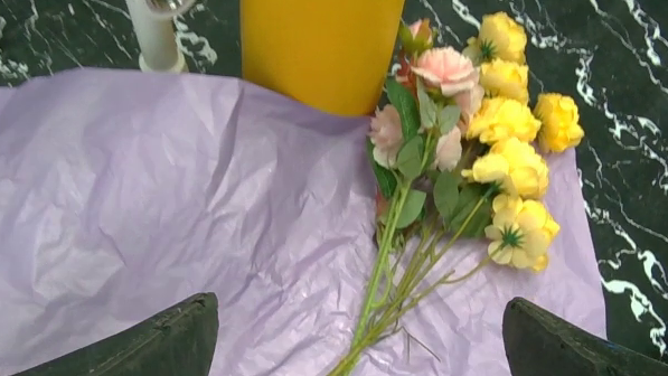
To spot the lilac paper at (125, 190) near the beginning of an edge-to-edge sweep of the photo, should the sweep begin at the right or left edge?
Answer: left
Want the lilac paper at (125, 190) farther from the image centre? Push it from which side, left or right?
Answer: right
